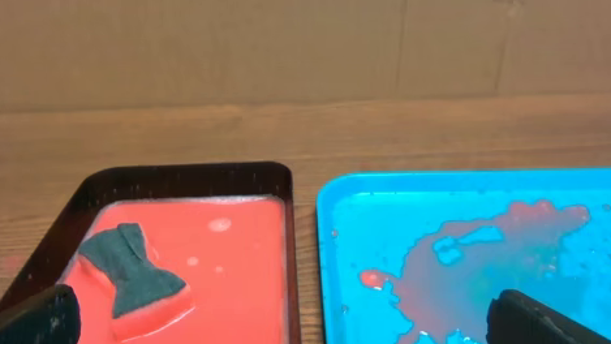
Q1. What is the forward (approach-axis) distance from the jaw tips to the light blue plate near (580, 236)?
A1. 21.4 cm

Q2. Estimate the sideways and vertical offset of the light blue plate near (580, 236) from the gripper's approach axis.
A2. Right 24.5 cm / down 13.9 cm

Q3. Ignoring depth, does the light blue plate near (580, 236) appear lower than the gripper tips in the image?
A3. No

